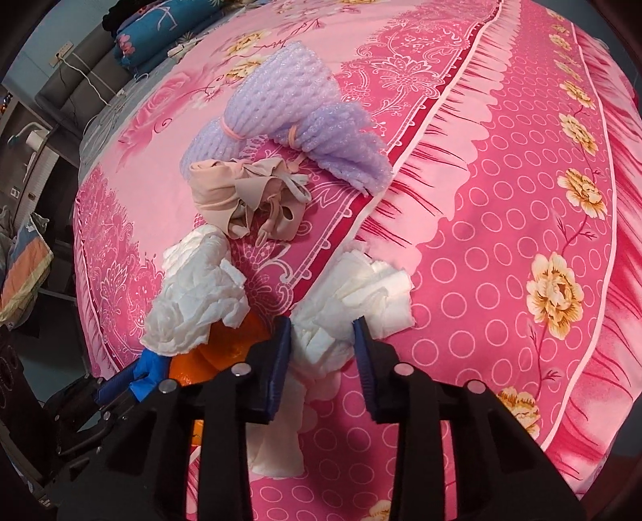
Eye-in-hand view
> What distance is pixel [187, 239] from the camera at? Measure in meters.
0.163 meters
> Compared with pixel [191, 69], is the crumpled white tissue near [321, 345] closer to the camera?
Yes
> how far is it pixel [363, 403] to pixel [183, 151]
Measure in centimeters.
32.5 centimeters
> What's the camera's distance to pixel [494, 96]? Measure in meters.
0.147 meters
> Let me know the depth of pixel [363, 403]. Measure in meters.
0.114 meters
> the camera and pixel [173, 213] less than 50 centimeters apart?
Yes
